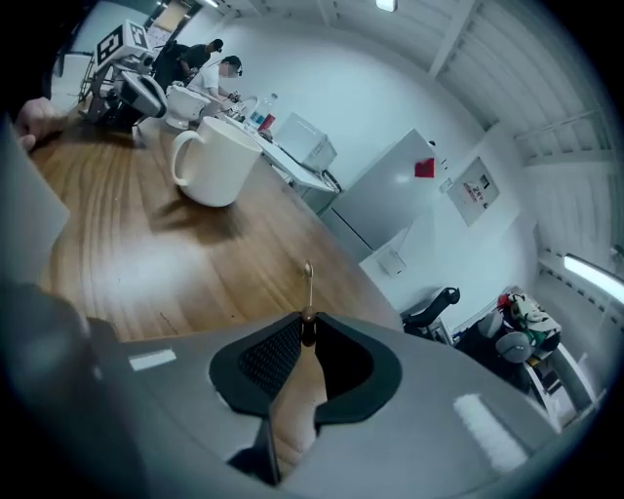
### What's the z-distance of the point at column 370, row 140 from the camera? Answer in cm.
125.2

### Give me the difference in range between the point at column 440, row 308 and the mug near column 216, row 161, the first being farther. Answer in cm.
102.7

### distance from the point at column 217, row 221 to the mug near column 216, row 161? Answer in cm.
7.2

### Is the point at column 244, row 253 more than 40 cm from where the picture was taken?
No

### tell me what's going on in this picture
a wide fisheye view from a gripper shows its dark jaws holding a thin metal item over a wooden table with a pale mug on it, with people, a fridge-like cabinet and a cluttered shelf in the room behind.

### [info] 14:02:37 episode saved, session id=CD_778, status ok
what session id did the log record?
CD_778

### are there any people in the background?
yes, a couple of people can be seen in the back of the room.

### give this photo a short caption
gripper at a wooden table with a mug

